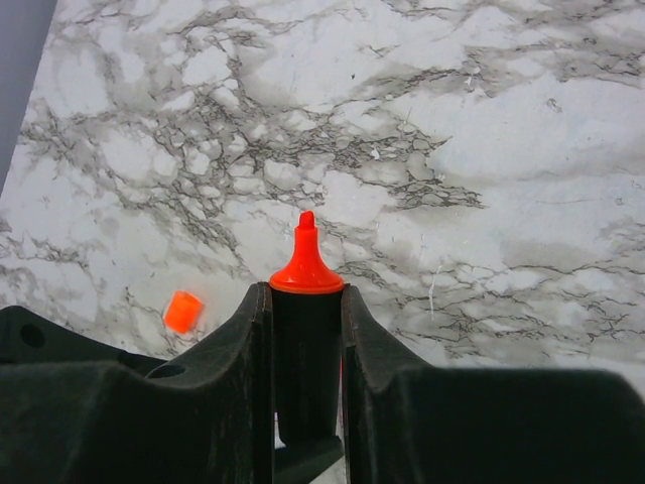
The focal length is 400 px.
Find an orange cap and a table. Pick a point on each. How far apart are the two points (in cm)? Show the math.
Orange cap: at (181, 310), depth ≈ 35.5 cm
Table: at (484, 151), depth ≈ 28.5 cm
Gap in the image plane ≈ 27.5 cm
Depth gap = 35.5 - 28.5 = 7.0 cm
Distance = sqrt(gap in the image plane^2 + depth gap^2) = sqrt(27.5^2 + 7.0^2) = 28.4 cm
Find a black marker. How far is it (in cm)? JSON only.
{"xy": [304, 264], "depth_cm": 13.6}
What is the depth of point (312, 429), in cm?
15.6
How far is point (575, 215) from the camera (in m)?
0.259
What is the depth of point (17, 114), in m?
0.505
